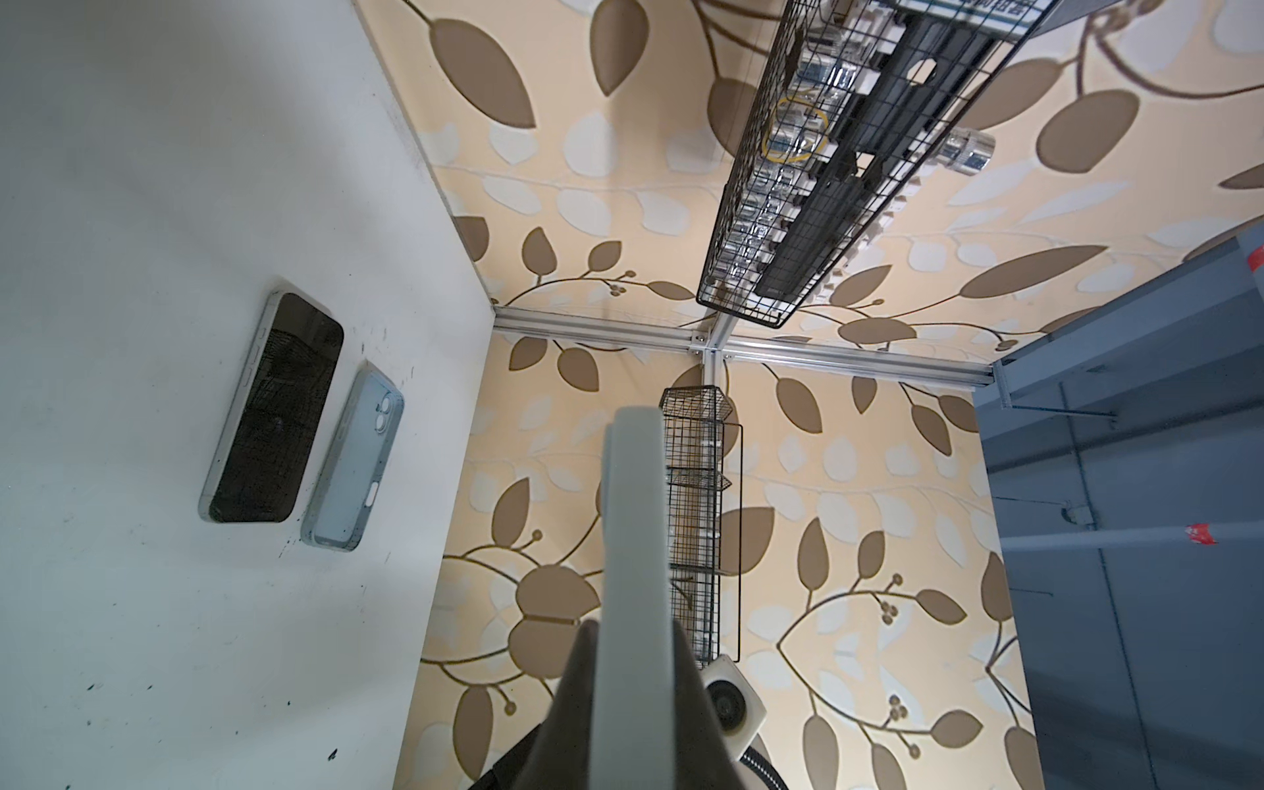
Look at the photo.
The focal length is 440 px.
The distance from the camera to the phone at <283, 388> comes out to 12.3 inches.
The estimated width of the phone at <283, 388> is 2.5 inches.
